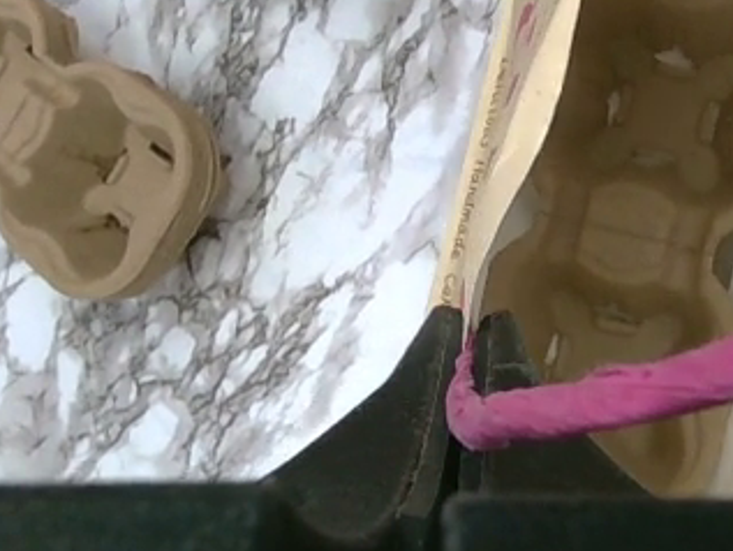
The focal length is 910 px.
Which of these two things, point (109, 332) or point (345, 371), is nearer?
point (345, 371)

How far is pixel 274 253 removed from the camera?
48.8 centimetres

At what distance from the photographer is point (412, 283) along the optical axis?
17.84 inches

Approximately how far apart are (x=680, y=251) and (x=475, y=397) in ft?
0.85

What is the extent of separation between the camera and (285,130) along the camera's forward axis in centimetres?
49.0

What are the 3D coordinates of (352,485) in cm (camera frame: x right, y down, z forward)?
(-0.1, 1.8, 8.0)

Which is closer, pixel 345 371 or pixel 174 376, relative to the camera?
pixel 345 371

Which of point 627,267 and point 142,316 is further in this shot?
point 142,316

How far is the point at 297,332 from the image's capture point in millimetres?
479

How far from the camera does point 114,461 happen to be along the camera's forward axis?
0.52 meters

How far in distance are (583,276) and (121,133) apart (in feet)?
0.90

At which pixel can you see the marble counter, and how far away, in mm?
(299, 109), 487 mm

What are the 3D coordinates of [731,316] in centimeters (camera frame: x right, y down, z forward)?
(13.7, 1.6, 32.6)

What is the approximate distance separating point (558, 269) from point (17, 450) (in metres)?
0.35

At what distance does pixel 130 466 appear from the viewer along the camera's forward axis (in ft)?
1.70

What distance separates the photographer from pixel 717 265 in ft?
1.10

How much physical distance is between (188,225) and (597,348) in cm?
20.7

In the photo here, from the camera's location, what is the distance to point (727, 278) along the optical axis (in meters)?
0.34
